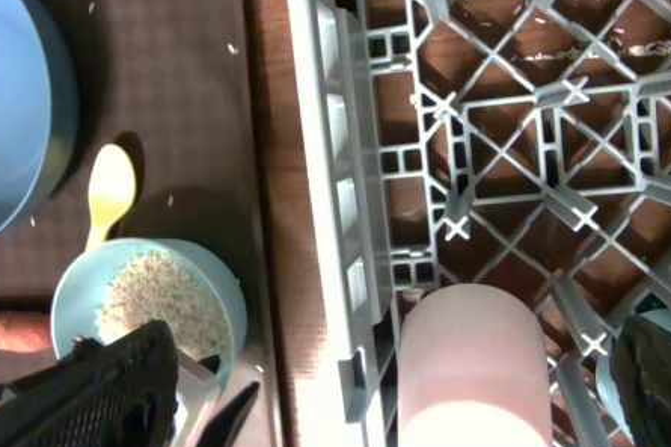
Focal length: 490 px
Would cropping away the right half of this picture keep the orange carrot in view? yes
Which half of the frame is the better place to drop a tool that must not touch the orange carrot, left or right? right
